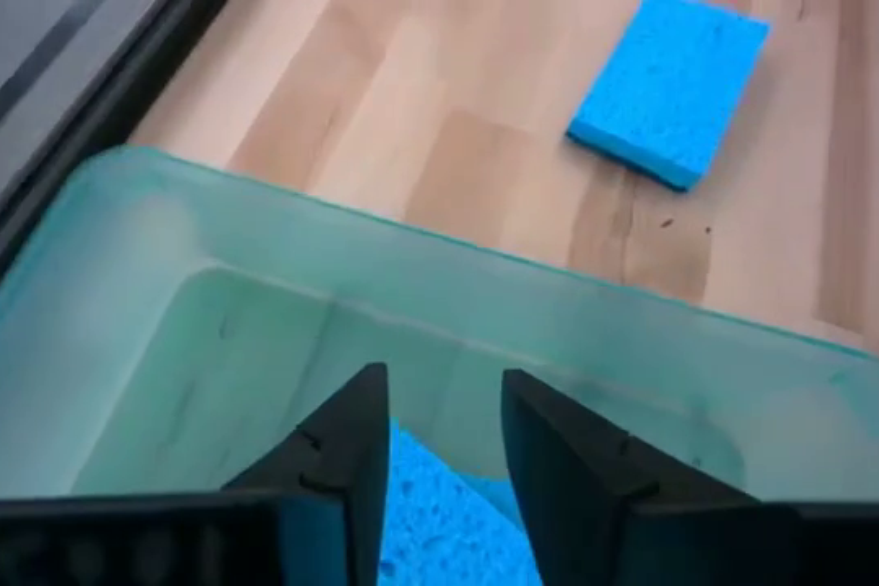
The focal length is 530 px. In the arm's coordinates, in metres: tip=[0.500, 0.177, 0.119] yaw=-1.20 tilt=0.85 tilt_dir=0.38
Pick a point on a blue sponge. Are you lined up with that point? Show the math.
Blue sponge: pixel (438, 508)
Going straight down, the gripper lands at: (438, 468)
Error right in the image ≈ -0.001 m
Error up in the image ≈ -0.013 m
Image right, in the arm's axes = (cos(yaw), sin(yaw)) = (cos(-1.20), sin(-1.20)) = (0.362, -0.932)
Image up, in the arm's axes = (-sin(yaw), cos(yaw)) = (0.932, 0.362)
Move = error right × image right + error up × image up = -0.001 × (0.362, -0.932) + (-0.013) × (0.932, 0.362) = (-0.012, -0.004) m
Goal = tip + move = (0.500, 0.177) + (-0.012, -0.004) = (0.488, 0.173) m
Length of the move = √((-0.012)² + (-0.004)²) = 0.013 m
Lined up (within 0.02 m)? 0.013 < 0.02, so yes
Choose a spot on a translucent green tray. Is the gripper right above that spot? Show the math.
Translucent green tray: pixel (285, 326)
Going straight down, the gripper lands at: (438, 468)
Error right in the image ≈ -0.059 m
Error up in the image ≈ 0.056 m
Image right, in the arm's axes = (cos(yaw), sin(yaw)) = (cos(-1.20), sin(-1.20)) = (0.362, -0.932)
Image up, in the arm's axes = (-sin(yaw), cos(yaw)) = (0.932, 0.362)
Move = error right × image right + error up × image up = -0.059 × (0.362, -0.932) + 0.056 × (0.932, 0.362) = (0.031, 0.075) m
Goal = tip + move = (0.500, 0.177) + (0.031, 0.075) = (0.531, 0.252) m
Length of the move = √(0.031² + 0.075²) = 0.081 m
Lined up (within 0.02 m)? 0.081 ≥ 0.02, so no
